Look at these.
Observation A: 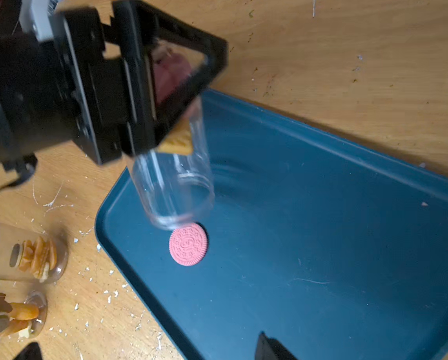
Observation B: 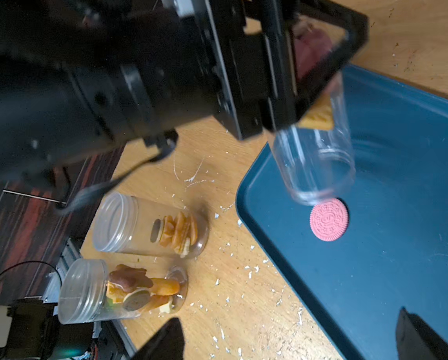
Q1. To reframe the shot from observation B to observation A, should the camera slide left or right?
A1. right

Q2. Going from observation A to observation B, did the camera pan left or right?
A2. left

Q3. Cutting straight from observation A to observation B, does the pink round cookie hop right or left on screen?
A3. right

